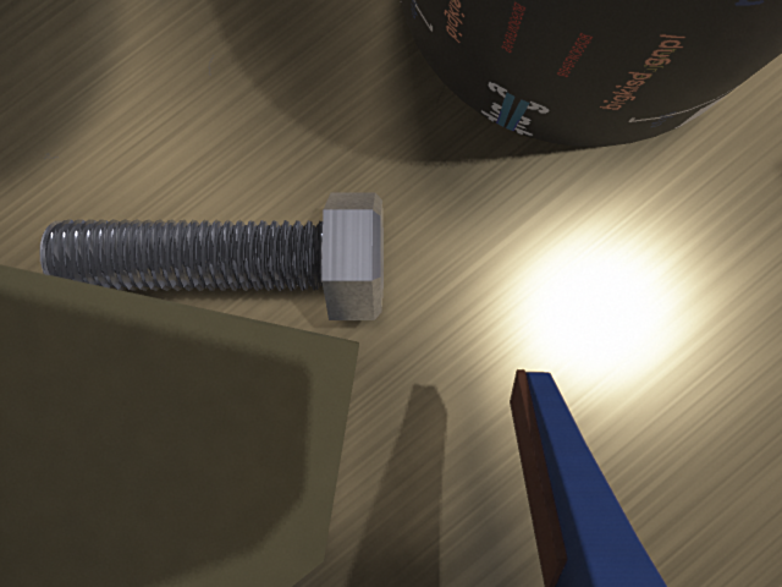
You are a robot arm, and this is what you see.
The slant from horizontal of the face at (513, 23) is 89°.
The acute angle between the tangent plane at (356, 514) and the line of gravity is 90°.
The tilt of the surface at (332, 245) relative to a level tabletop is 0°.
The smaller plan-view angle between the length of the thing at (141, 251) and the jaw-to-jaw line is 1°.
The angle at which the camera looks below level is 84°.
